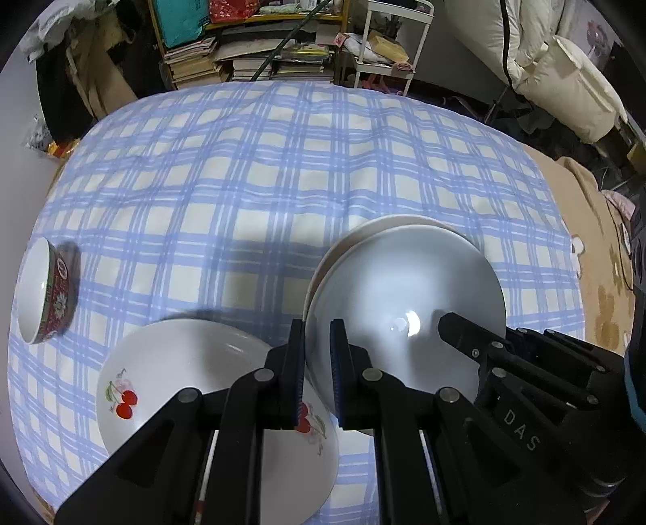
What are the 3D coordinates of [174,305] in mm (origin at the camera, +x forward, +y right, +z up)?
(176, -118, -34)

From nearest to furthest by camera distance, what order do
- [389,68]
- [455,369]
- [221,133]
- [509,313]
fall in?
[455,369], [509,313], [221,133], [389,68]

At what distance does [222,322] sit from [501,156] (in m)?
0.418

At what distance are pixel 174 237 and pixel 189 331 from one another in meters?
0.095

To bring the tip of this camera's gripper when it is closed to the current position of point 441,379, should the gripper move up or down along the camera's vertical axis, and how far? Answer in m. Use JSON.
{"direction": "down", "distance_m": 0.042}

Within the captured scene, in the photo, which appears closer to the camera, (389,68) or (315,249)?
(315,249)

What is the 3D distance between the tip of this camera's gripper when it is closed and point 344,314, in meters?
0.023

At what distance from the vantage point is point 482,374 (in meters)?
0.088

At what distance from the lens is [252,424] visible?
5.4cm

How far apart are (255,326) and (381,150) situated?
0.216m

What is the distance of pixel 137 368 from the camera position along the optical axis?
136 millimetres

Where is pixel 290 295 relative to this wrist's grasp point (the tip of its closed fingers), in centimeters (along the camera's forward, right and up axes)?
(5.7, -2.2, 1.0)

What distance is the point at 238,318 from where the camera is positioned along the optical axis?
180mm

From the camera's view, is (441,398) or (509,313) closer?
(441,398)

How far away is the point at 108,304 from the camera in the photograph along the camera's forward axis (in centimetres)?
16.8

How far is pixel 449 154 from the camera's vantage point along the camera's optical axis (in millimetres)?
266

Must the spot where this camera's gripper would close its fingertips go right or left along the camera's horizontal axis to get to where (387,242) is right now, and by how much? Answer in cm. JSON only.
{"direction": "right", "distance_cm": 3.7}

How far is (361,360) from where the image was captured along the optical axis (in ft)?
0.289

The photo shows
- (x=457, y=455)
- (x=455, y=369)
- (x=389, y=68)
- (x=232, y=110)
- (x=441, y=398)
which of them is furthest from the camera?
(x=389, y=68)

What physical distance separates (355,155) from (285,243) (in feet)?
0.416

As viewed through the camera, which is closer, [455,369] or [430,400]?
[430,400]

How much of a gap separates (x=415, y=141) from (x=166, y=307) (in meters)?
0.318

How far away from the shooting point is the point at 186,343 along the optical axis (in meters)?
0.144

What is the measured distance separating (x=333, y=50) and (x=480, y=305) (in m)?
1.010

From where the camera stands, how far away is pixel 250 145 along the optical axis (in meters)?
0.237

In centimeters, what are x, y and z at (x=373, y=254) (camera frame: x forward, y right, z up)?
(13.8, 3.0, 0.5)

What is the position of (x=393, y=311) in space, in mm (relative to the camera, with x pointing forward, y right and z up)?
(155, 48, -32)
